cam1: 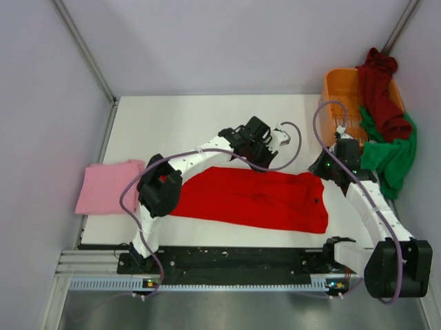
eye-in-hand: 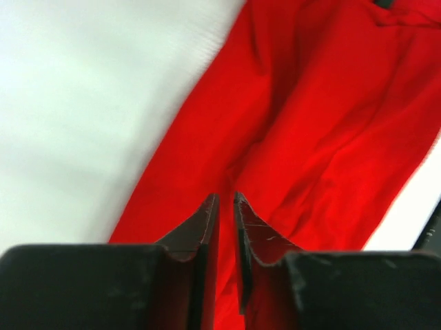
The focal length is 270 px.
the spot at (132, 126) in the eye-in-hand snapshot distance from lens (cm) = 22
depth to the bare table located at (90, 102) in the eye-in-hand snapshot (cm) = 21
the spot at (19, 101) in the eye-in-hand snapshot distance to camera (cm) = 20
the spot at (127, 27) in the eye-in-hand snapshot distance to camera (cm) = 20
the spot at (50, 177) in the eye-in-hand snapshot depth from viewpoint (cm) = 21
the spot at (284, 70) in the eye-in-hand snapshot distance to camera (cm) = 22
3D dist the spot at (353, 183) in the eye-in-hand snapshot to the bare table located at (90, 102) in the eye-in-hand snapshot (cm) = 24
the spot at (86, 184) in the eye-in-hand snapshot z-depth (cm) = 22
